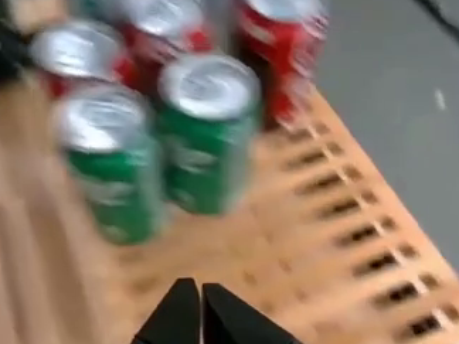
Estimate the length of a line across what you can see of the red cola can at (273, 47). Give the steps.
True size ≈ 6.2 cm
Edge pixels: (235, 47), (320, 47)
Size in the image = 320 - 235 = 85 px
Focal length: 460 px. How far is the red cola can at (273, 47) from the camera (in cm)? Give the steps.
Distance = focal length * true size / size in the image = 460 * 6.2 / 85 = 33.6 cm
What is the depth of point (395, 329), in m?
0.334
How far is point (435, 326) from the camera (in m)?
0.342
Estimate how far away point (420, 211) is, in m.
1.455
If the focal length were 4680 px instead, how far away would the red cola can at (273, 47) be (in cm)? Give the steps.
Distance = focal length * true size / size in the image = 4680 * 6.2 / 85 = 341.4 cm
